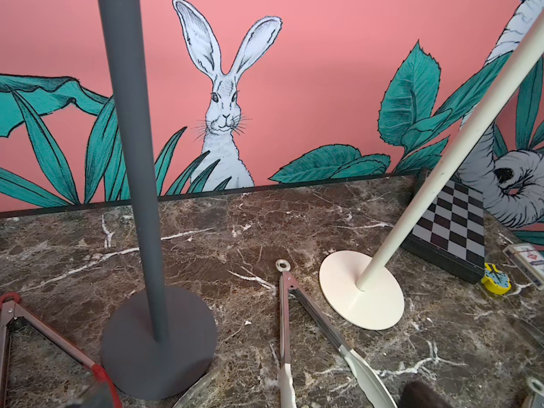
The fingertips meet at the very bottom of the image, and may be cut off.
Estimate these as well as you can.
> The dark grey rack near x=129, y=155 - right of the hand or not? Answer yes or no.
No.
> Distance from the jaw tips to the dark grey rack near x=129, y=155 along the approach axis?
123 mm.
